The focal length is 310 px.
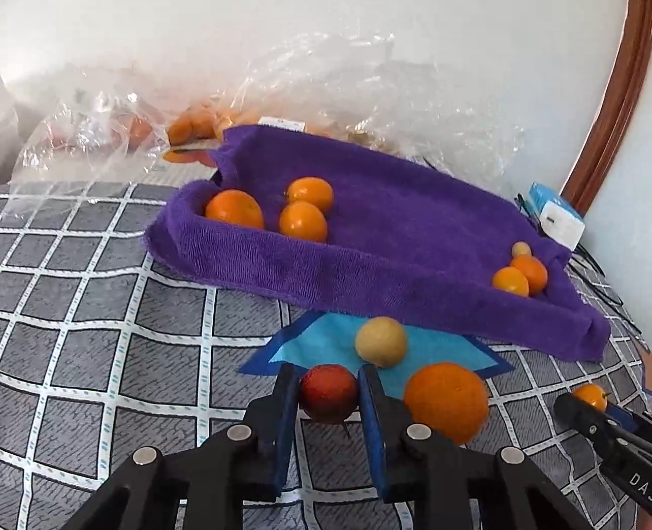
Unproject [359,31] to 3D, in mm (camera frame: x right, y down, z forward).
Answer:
(47, -339, 356)

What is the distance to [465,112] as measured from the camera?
14.72 inches

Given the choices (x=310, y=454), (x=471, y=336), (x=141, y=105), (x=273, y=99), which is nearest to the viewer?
(x=310, y=454)

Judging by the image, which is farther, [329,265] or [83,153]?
[83,153]

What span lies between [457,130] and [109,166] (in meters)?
0.430

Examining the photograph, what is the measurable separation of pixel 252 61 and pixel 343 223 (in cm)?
26.7

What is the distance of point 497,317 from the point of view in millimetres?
186

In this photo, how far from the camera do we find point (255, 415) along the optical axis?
8.2 cm

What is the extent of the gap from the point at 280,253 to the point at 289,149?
0.608 ft

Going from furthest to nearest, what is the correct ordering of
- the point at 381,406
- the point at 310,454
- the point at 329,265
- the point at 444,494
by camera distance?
the point at 329,265, the point at 310,454, the point at 381,406, the point at 444,494

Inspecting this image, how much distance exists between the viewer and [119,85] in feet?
0.805

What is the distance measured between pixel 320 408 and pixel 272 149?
10.32 inches

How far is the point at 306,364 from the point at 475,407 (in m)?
0.083

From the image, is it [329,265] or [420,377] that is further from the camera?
[329,265]

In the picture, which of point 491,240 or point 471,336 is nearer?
point 471,336

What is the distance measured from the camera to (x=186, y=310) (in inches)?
6.07

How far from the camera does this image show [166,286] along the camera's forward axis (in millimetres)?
161

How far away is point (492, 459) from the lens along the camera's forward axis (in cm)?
6.2

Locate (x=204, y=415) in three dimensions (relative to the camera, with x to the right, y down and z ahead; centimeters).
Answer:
(-5.2, 6.3, 11.4)

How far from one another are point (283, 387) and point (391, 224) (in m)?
0.203

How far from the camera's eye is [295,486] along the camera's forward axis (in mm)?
98

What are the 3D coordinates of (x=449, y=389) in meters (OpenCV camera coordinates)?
(0.053, 0.052, 0.118)

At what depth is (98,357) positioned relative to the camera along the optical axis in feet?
0.374
